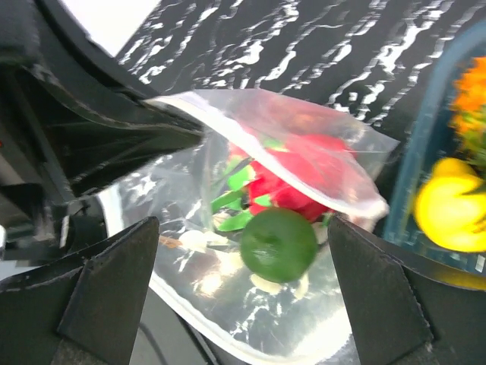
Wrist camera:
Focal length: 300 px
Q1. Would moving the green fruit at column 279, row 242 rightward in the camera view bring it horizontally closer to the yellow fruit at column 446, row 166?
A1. yes

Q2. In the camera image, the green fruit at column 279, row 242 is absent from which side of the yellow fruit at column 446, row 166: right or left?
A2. right

